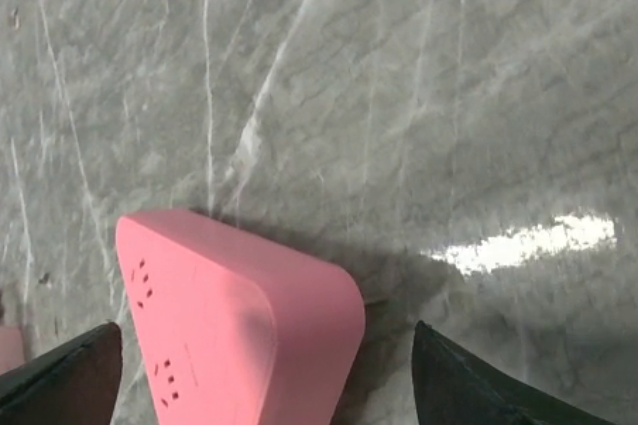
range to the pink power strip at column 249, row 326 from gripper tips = 0.3 inches
